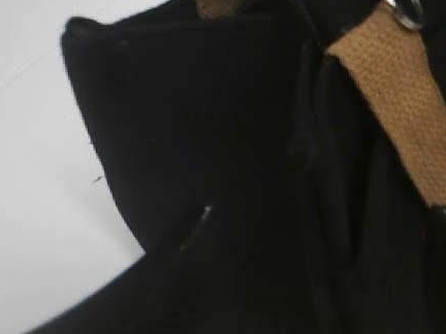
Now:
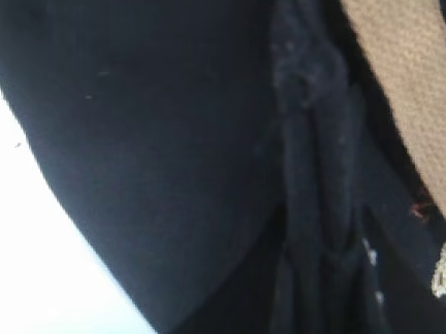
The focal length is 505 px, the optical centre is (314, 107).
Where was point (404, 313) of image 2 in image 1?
on the gripper
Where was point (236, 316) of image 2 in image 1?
on the gripper
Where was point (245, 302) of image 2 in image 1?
on the gripper
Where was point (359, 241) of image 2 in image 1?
on the gripper
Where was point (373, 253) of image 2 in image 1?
on the gripper
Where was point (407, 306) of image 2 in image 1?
on the gripper
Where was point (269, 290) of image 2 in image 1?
on the gripper
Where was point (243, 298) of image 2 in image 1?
on the gripper
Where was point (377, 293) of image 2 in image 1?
on the gripper
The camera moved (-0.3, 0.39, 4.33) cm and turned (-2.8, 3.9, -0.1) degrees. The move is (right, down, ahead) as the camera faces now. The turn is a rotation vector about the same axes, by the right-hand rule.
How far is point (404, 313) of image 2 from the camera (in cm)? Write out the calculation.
In image 1: it moves with the camera, so can't triangulate
Depth by eye ≈ 7.5 cm
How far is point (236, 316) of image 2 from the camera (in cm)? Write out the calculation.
In image 1: it moves with the camera, so can't triangulate
Depth by eye ≈ 7.3 cm
